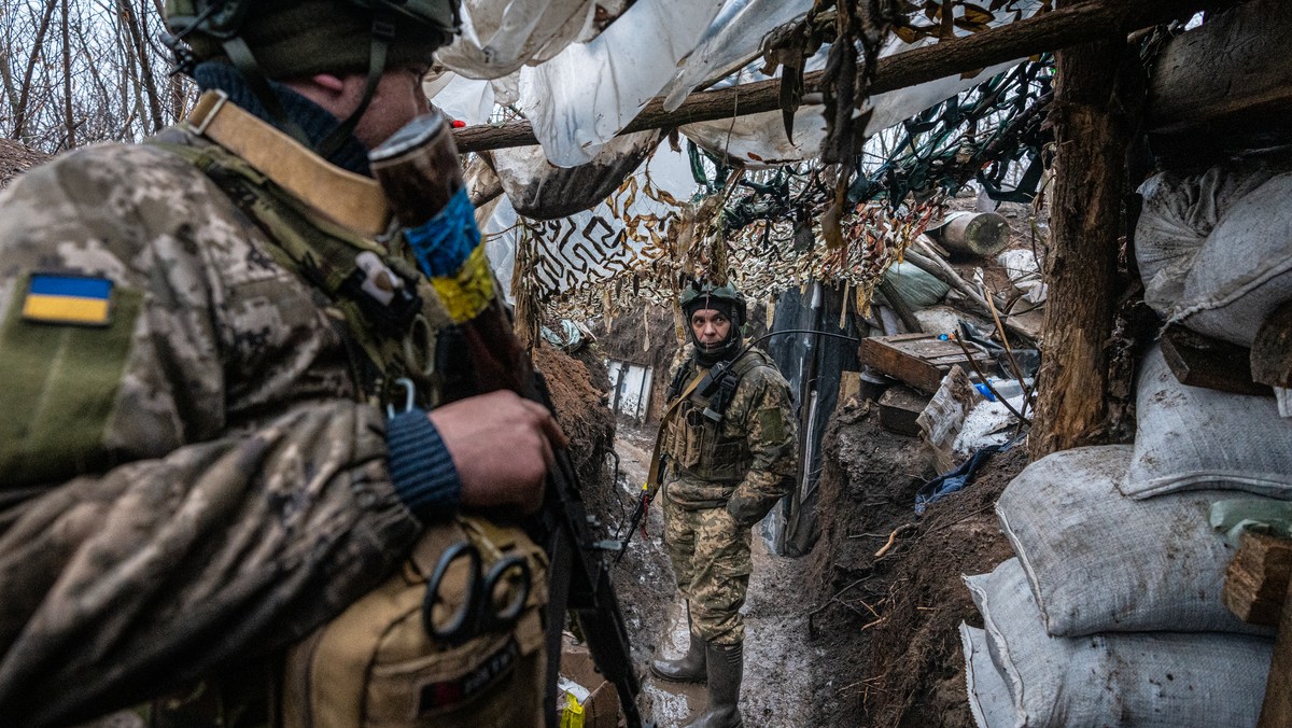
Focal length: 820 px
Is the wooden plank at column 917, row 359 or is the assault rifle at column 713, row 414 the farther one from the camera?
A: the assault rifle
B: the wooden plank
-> B
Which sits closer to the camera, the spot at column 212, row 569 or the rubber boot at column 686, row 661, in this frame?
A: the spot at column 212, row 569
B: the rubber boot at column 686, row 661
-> A
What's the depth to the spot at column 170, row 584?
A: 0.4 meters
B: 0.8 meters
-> B
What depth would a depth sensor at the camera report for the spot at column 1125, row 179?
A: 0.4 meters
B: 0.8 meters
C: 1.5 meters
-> C
